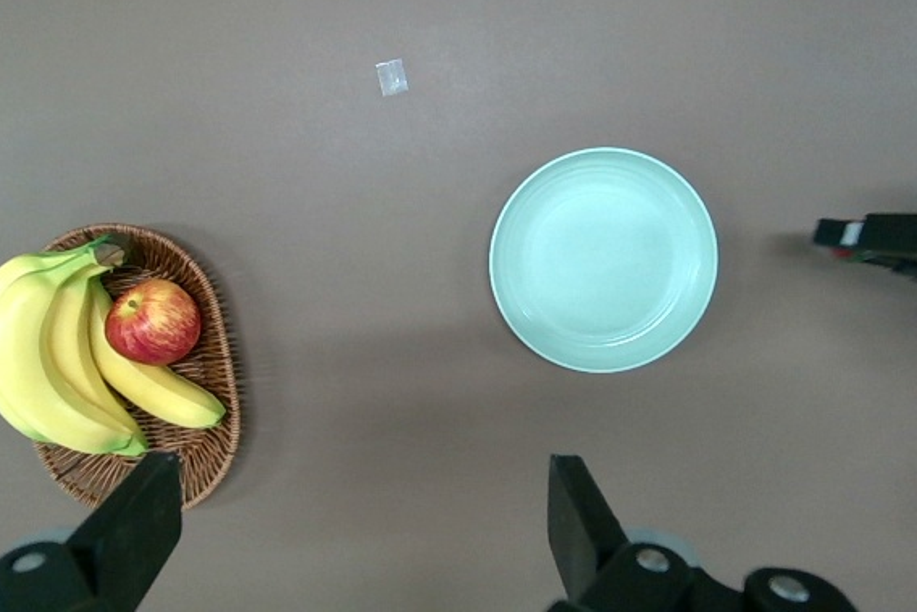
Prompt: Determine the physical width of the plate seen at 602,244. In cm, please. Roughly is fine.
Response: 20

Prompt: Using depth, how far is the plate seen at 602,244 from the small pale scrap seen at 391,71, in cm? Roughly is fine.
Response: 25

